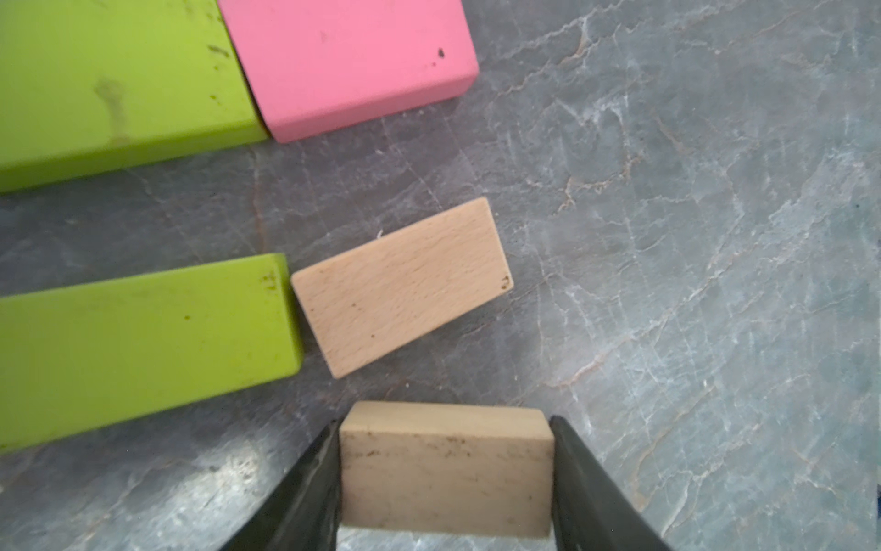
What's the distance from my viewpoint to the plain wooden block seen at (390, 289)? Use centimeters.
8.7 cm

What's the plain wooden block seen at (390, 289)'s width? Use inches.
1.1 in

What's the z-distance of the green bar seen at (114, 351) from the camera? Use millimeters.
69 mm

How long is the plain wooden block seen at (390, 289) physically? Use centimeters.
5.8 cm

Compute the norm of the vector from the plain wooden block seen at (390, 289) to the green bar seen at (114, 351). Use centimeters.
6.2 cm

